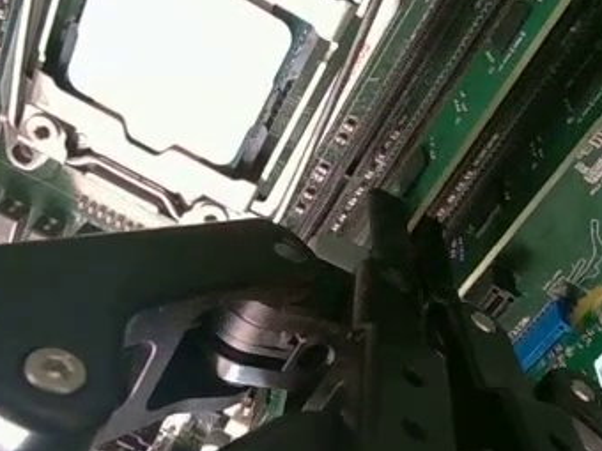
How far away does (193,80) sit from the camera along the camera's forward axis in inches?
6.41

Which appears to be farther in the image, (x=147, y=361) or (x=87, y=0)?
(x=87, y=0)

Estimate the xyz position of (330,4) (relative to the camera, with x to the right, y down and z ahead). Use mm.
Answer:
(6, -46, 150)

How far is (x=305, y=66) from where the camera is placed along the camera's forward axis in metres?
0.159

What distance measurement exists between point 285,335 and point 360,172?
6.9 cm

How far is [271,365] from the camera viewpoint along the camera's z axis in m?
0.112

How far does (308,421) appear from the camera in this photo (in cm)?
8.7

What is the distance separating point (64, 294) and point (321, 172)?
0.096 meters

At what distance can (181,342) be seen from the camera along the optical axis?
109 mm

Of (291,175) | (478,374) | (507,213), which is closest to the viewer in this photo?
(478,374)

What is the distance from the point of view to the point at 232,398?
10.9 cm

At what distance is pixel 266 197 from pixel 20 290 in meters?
0.099

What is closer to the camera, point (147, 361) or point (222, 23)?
point (147, 361)

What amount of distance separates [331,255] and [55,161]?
0.089 metres

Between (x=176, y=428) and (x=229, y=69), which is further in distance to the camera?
(x=176, y=428)

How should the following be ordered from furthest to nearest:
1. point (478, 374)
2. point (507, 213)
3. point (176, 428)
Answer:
1. point (176, 428)
2. point (507, 213)
3. point (478, 374)

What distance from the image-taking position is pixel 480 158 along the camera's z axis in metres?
0.164

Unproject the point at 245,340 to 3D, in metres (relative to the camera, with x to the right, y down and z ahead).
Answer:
(-0.009, 0.018, 0.112)

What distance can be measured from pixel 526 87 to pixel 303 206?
61 mm

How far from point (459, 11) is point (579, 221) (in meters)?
0.060

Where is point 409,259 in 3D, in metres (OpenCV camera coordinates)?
(0.022, 0.007, 0.141)

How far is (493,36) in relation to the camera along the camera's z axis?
0.151m

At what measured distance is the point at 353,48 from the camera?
0.156 metres
